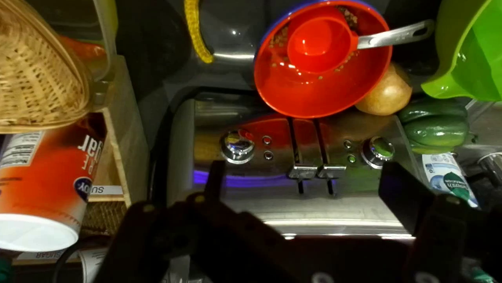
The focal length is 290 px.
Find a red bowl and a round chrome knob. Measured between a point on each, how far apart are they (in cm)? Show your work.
Red bowl: at (314, 96), depth ≈ 34.4 cm
Round chrome knob: at (237, 146), depth ≈ 28.9 cm
Difference across the image ≈ 10.7 cm
Depth difference = 34.4 − 28.9 = 5.5 cm
Distance = √(difference across the image² + depth difference²) = √(10.7² + 5.5²) = 12.0 cm
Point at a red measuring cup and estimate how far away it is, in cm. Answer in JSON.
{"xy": [314, 43], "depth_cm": 30.3}
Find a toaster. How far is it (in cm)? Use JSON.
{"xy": [274, 198], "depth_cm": 28.4}
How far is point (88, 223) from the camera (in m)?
0.361
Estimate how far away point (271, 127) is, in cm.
32.7
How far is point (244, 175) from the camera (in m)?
0.288
